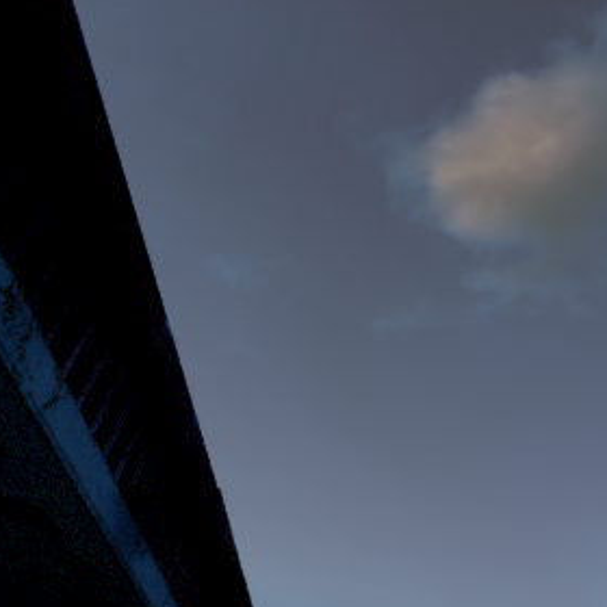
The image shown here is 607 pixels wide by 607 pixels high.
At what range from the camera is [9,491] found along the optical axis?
3.03 meters

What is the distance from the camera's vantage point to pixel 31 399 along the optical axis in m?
2.10

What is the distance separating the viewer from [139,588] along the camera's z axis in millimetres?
3190

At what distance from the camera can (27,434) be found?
7.31 ft

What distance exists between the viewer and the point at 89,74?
2.06 metres
